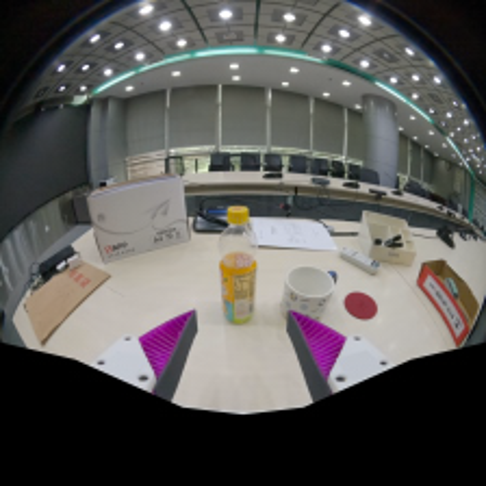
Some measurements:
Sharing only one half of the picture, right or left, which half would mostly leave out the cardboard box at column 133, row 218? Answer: Right
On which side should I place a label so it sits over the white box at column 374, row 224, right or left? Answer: Right
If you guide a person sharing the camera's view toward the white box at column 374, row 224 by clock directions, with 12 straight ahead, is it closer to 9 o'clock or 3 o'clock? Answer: 3 o'clock
